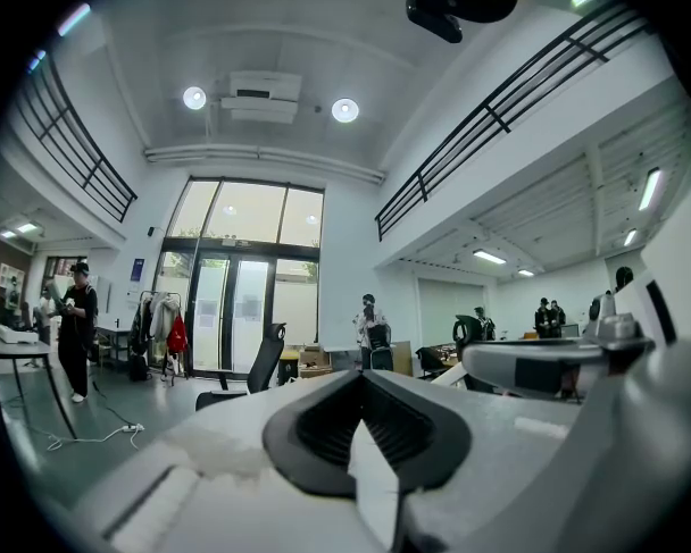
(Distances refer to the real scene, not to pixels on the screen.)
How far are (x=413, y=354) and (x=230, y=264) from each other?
14.068 feet

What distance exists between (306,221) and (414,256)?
8.390 feet

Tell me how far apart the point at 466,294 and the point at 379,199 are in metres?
3.786

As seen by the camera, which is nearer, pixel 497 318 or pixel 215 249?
pixel 215 249

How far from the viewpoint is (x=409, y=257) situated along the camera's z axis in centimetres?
371.9

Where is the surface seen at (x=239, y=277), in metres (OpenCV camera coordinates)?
(-2.102, 0.013, 3.116)

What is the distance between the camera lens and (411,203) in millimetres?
2903

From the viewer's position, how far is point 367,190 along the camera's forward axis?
13.777 ft

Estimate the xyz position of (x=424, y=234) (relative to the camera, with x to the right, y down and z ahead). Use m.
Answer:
(1.168, -0.634, 2.369)

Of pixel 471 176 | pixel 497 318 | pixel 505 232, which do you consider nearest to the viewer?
pixel 471 176

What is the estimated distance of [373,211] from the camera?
13.333 ft

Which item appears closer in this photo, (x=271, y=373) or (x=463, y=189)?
(x=271, y=373)

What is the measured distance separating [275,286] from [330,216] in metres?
1.903

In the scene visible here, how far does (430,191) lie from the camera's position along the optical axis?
7.761 ft

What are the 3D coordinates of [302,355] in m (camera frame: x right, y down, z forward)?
(-0.709, 1.304, 2.628)

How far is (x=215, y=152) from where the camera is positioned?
9.437 ft

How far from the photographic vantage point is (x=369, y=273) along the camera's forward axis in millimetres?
3621

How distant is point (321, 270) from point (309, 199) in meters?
1.943

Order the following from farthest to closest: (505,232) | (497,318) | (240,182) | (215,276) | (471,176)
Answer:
(497,318)
(240,182)
(215,276)
(505,232)
(471,176)

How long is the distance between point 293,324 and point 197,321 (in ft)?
6.263

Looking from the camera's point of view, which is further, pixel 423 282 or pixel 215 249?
pixel 423 282

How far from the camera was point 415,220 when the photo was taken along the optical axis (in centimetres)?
254.0

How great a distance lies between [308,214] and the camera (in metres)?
3.873
